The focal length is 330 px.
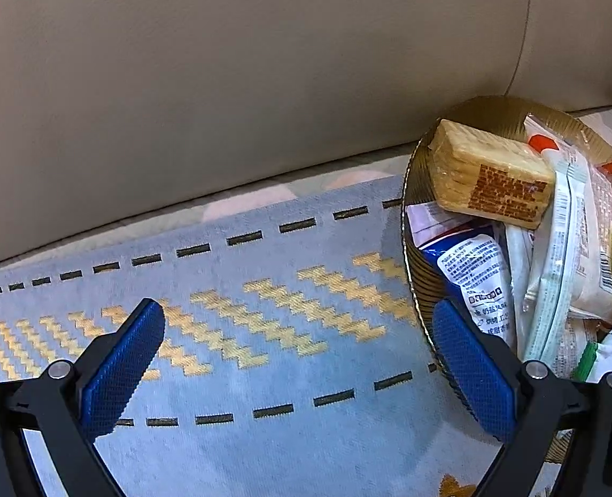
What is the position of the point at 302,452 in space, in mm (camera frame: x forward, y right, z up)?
(163, -1, -118)

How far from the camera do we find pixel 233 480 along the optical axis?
0.512ft

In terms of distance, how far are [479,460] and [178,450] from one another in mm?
182

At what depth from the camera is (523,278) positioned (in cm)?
12.9

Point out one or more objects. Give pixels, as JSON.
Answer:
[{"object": "plate", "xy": [413, 186]}, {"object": "cracker block", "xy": [488, 176]}]

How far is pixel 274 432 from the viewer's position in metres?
0.169

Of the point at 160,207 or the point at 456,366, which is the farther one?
the point at 160,207

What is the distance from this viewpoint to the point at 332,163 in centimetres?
24.4

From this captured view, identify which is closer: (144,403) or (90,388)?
(90,388)

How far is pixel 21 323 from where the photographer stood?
0.197 meters

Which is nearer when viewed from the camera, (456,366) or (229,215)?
(456,366)

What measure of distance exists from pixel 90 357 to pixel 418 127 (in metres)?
0.248

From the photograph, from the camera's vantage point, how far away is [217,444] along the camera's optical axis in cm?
16.6

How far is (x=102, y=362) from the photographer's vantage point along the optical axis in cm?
6.8

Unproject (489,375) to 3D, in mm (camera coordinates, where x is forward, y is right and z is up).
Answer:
(62, 41, -29)

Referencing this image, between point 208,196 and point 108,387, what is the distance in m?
0.190

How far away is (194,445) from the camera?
16.6 centimetres

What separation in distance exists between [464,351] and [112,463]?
0.223 meters
